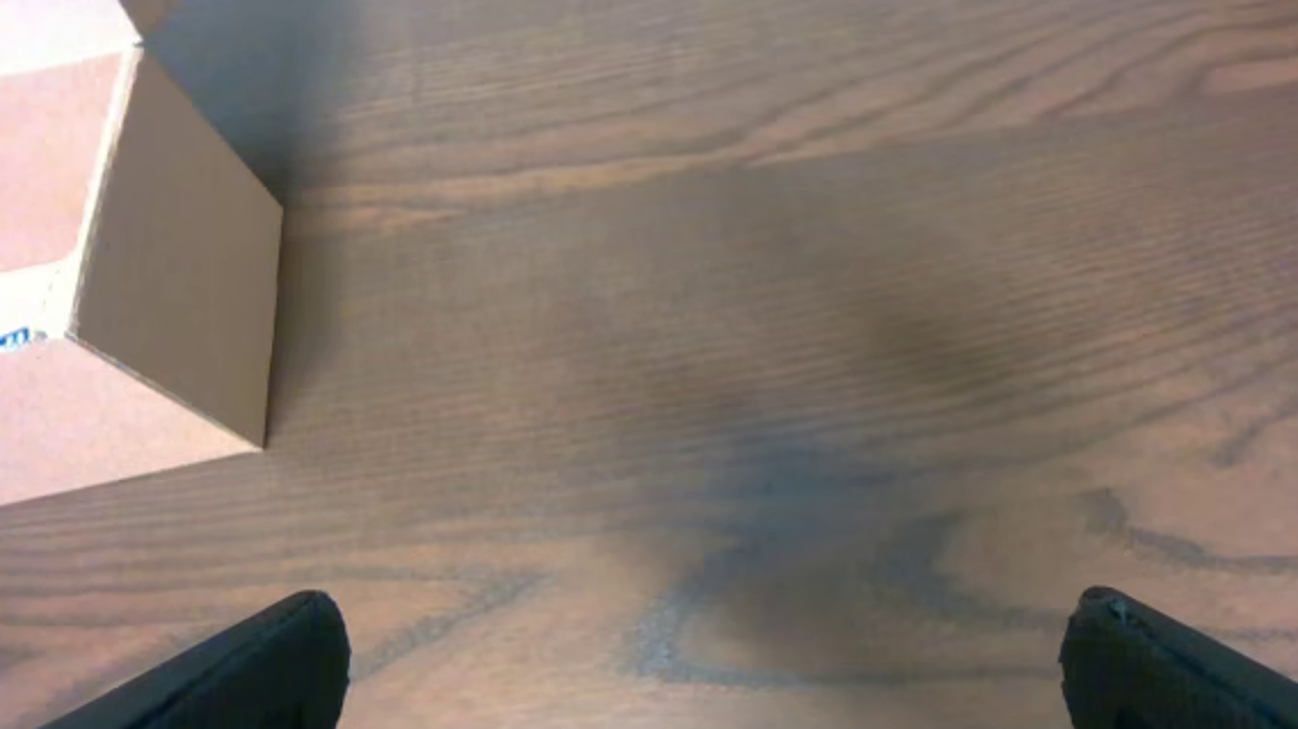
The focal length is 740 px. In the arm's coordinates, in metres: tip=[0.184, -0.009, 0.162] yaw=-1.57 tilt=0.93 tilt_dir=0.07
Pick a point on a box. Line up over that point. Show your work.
Box: pixel (126, 218)
Going straight down, the gripper lands at: (744, 727)
Offset right in the image: about -0.209 m
Offset up in the image: about 0.152 m
Image right, in the arm's axes = (cos(yaw), sin(yaw)) = (cos(-1.57), sin(-1.57)) = (0.001, -1.000)
Image up, in the arm's axes = (-sin(yaw), cos(yaw)) = (1.000, 0.001)
Move = offset right * image right + offset up * image up = -0.209 * (0.001, -1.000) + 0.152 * (1.000, 0.001) = (0.152, 0.209) m
New position = tip + move = (0.184, -0.009) + (0.152, 0.209) = (0.336, 0.200) m
Length of the move = sqrt(0.152^2 + 0.209^2) = 0.258 m
Already lined up (within 0.02 m)? 0.258 >= 0.02, so no
